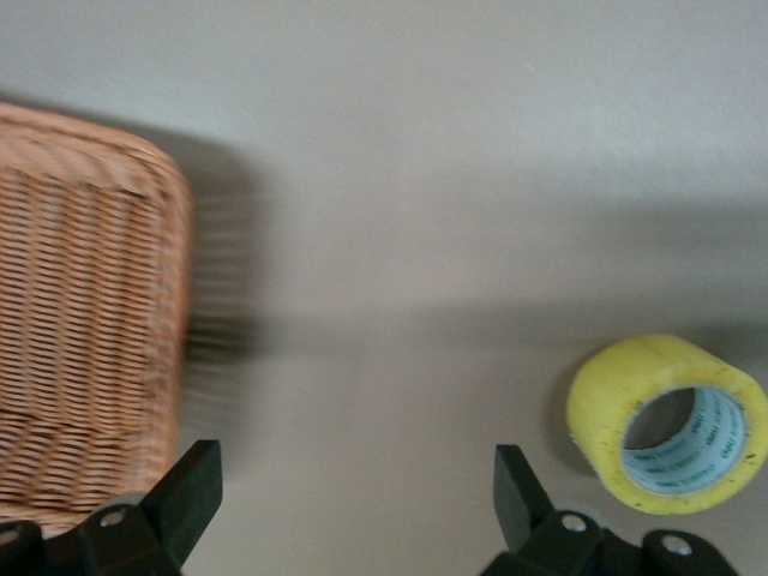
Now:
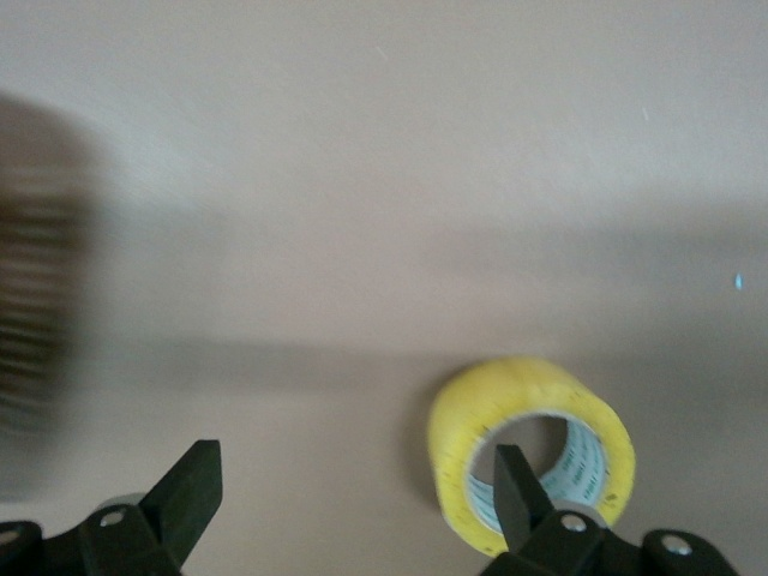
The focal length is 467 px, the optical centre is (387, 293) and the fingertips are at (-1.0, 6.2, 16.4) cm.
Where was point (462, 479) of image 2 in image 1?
[617, 446]
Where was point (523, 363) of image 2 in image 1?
[661, 342]
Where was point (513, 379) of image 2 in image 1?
[658, 358]
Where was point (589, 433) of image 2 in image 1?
[731, 401]
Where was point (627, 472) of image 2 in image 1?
[765, 433]
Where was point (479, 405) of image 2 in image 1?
[631, 382]
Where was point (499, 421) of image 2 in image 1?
[652, 395]
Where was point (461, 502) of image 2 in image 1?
[616, 466]
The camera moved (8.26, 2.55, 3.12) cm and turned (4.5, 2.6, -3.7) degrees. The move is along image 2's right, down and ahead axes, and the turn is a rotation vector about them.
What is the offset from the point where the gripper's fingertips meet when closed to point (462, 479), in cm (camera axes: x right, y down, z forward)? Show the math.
Same point in image 1: (617, 446)
Lens distortion: small
Corrected for the turn = (617, 446) rotated by (-4.5, -2.6, 3.7) degrees = (586, 498)
Disparity in x = 586 − 462 = 124 px
Pixels from centre = 586 − 387 = 199 px
Depth = (focal length × move right − pixels from centre × move ahead) / disparity = (467 × 8.26 − 199 × 3.12) / 124 = (3857.42 − 620.88) / 124 = 3236.54 / 124 = 26.1 cm
Right of the camera = (x − centre x) × depth / focal length = (462 − 387) × 26.1 / 467 = 4.2 cm
Down from the camera = (y − centre y) × depth / focal length = (479 − 293) × 26.1 / 467 = 10.4 cm
Offset = (right, down, depth) − fingertips = (4.2, 10.4, 26.1) − (-1.0, 6.2, 16.4) = (5.2, 4.2, 9.7) cm
Between the fingers? no
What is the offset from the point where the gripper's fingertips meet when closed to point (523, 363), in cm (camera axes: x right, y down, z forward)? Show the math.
Same point in image 1: (661, 342)
Lens distortion: small
Corrected for the turn = (661, 342) rotated by (-4.5, -2.6, 3.7) degrees = (632, 395)
Disparity in x = 632 − 523 = 109 px
Pixels from centre = 632 − 387 = 245 px
Depth = (focal length × move right − pixels from centre × move ahead) / disparity = (467 × 8.26 − 245 × 3.12) / 109 = (3857.42 − 764.4) / 109 = 3093.02 / 109 = 28.4 cm
Right of the camera = (x − centre x) × depth / focal length = (523 − 387) × 28.4 / 467 = 8.3 cm
Down from the camera = (y − centre y) × depth / focal length = (363 − 293) × 28.4 / 467 = 4.3 cm
Offset = (right, down, depth) − fingertips = (8.3, 4.3, 28.4) − (-1.0, 6.2, 16.4) = (9.3, -1.9, 12.0) cm
Between the fingers? no
